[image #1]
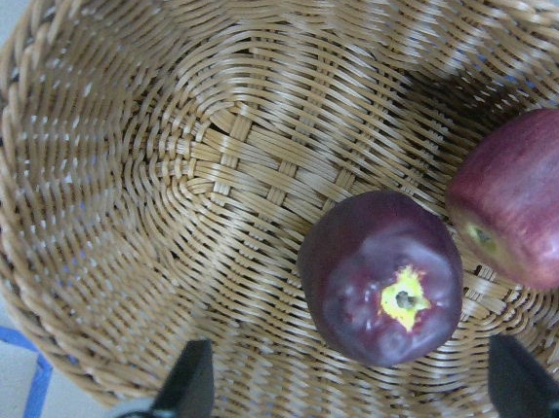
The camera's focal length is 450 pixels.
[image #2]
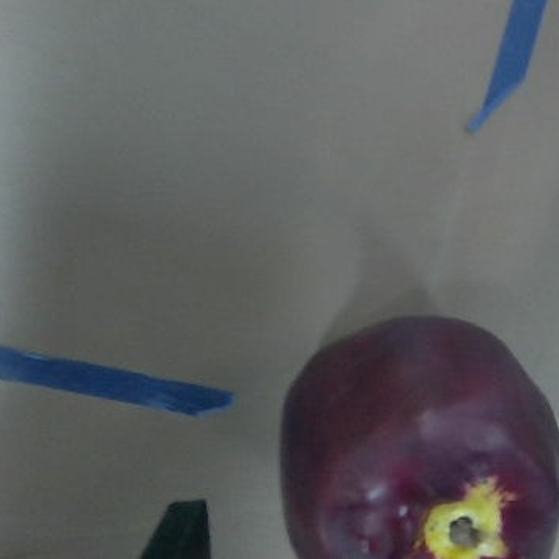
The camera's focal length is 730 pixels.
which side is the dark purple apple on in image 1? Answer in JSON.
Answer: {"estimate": "right"}
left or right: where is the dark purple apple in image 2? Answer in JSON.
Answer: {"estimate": "right"}
